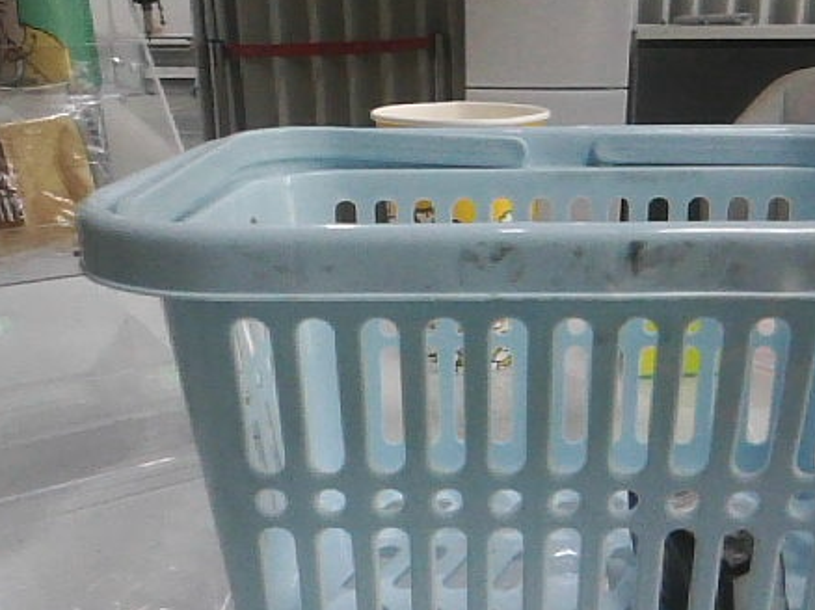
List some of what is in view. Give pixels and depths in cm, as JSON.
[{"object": "green cartoon drink bottle", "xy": [32, 38], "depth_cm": 56.1}, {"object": "yellow popcorn paper cup", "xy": [441, 112], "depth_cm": 67.7}]
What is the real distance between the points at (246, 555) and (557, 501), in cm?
10.8
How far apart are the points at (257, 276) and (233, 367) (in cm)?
4.3
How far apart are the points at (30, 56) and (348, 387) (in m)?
0.431
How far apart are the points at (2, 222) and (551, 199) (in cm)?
31.8
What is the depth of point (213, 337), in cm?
27.4
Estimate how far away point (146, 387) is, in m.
0.630
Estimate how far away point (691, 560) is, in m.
0.305
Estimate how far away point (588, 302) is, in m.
0.264
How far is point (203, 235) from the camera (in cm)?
24.0
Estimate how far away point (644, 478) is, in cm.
29.1
